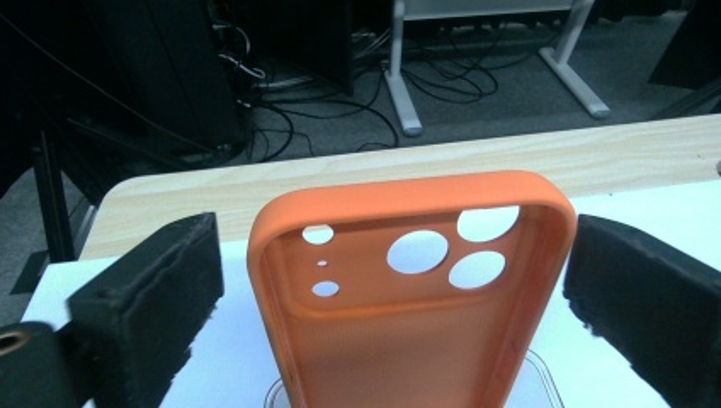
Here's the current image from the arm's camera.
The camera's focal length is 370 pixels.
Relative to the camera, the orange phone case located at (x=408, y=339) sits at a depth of 5 inches.
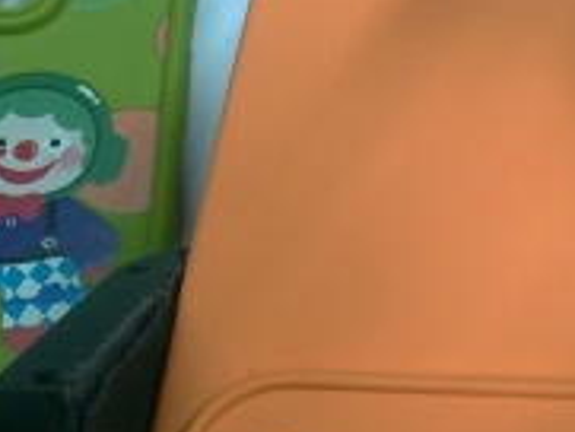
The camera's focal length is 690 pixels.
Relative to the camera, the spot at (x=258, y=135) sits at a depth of 4 inches.
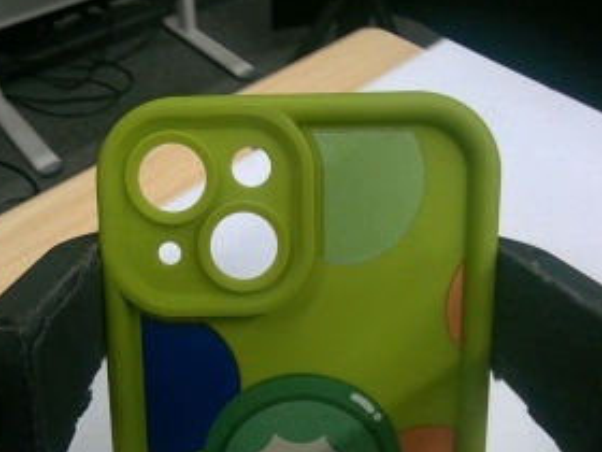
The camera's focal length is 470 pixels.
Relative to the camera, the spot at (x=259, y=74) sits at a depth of 65 inches.
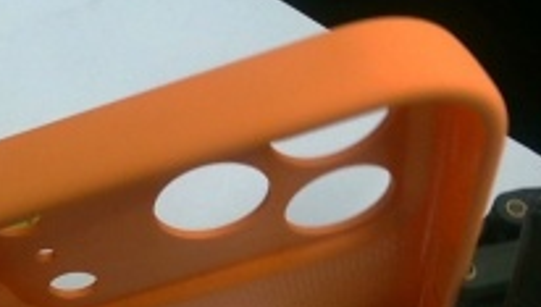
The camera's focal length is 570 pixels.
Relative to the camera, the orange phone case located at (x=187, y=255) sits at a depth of 4 inches.
